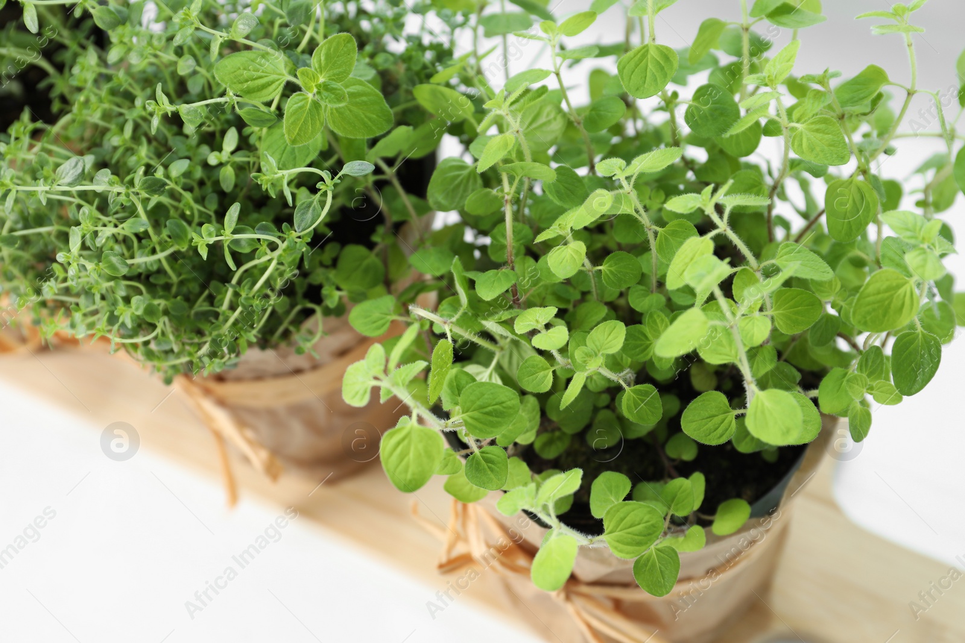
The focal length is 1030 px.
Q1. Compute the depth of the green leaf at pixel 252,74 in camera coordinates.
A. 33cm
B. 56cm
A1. A

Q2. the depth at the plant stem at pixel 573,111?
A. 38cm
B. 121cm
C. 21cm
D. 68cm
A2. A

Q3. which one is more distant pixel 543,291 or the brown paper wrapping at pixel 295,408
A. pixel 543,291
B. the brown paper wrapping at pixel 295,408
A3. B

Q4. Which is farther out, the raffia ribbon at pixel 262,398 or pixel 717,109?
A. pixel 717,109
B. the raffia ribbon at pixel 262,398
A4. B

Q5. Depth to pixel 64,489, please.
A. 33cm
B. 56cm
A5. B

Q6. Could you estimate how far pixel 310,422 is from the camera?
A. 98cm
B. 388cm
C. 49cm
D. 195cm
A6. C

